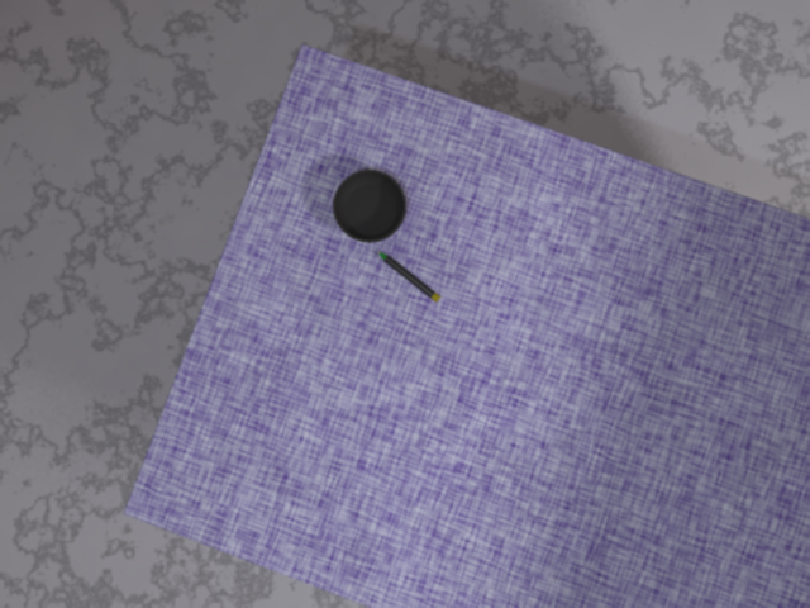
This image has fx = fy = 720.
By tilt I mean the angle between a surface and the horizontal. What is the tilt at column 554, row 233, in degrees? Roughly 0°
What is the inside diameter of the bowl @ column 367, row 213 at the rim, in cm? Roughly 8.2 centimetres
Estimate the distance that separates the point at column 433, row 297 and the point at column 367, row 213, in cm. Roughly 13.1 centimetres
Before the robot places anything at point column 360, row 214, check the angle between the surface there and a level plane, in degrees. Roughly 0°
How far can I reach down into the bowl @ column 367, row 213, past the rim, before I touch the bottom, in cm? Roughly 2.2 centimetres
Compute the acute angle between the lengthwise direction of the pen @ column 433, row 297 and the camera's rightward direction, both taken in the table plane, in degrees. Roughly 39°
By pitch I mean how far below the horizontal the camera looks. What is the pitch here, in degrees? Roughly 86°
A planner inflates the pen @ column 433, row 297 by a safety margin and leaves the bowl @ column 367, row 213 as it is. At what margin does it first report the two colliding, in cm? Roughly 1.4 centimetres
